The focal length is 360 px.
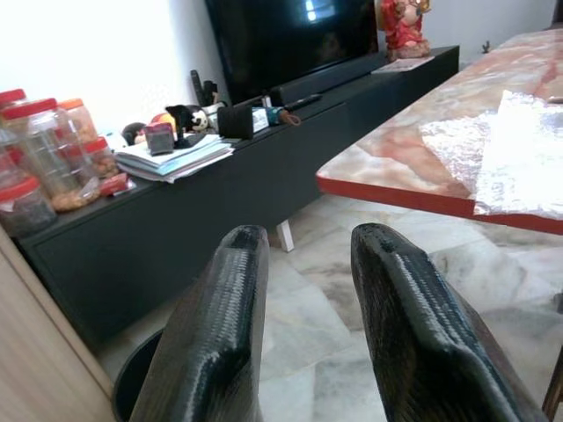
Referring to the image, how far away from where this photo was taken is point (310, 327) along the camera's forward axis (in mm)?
1127

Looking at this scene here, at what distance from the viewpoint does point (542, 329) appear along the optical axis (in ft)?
3.12

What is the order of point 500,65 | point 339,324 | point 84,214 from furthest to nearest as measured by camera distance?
point 339,324 > point 84,214 > point 500,65

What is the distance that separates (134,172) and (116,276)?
0.955 ft

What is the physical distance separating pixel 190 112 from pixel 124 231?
1.799ft

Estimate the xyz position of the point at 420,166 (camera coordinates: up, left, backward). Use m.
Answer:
(0.040, -0.124, -0.325)

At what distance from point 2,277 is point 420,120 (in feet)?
2.28

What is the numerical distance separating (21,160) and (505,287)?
1369mm

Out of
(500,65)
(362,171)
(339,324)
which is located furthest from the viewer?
(339,324)

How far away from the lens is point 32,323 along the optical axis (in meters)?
0.65

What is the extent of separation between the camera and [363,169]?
1.166 ft

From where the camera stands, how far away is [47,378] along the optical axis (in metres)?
0.69

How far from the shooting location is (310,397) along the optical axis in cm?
92.0

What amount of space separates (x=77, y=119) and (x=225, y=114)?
1.344 feet

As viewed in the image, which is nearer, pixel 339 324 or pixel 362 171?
pixel 362 171

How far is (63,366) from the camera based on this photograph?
2.312 ft

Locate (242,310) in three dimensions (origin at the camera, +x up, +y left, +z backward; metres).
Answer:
(-0.017, 0.007, -0.061)

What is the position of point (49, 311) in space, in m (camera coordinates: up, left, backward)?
(-0.188, 0.438, -0.664)

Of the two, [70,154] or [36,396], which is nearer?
[36,396]

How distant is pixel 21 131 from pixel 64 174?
0.413 feet

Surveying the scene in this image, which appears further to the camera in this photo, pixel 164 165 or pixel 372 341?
pixel 164 165

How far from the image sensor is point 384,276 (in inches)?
2.83

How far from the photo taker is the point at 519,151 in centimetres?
26.8
